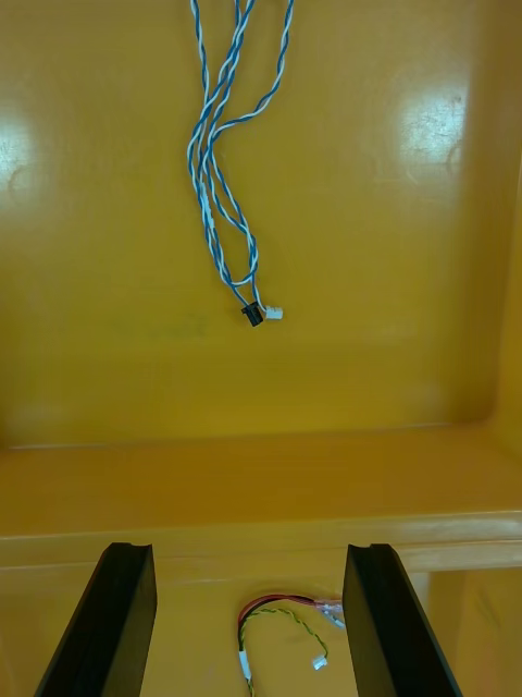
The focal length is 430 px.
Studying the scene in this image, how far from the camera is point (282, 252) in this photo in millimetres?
208

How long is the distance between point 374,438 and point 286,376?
0.059 metres

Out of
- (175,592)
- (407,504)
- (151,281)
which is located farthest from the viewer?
(175,592)

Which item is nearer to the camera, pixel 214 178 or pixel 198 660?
pixel 214 178

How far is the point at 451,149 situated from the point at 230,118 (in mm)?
102

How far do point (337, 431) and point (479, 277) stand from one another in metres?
0.108

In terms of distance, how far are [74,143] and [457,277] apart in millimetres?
192

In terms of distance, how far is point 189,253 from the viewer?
207 millimetres

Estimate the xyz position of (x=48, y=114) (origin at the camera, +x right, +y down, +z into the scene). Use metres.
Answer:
(-0.090, -0.103, 0.188)

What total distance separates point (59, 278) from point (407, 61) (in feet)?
0.614

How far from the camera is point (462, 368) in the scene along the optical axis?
0.746ft

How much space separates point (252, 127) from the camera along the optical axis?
0.627ft

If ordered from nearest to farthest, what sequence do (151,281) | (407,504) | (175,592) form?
1. (407,504)
2. (151,281)
3. (175,592)

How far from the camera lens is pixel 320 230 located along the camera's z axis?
0.205 metres

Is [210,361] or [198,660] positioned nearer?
[210,361]

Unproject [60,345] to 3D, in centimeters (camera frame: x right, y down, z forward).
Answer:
(-9.8, -0.1, 22.0)

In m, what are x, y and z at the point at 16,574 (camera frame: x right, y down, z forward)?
(-0.103, 0.100, 0.187)

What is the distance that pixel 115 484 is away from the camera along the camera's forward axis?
0.206 m

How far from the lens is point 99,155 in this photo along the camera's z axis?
193 millimetres

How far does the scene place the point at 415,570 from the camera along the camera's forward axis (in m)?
0.201

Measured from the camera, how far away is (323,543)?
0.180 meters

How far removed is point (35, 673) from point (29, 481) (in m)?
0.174
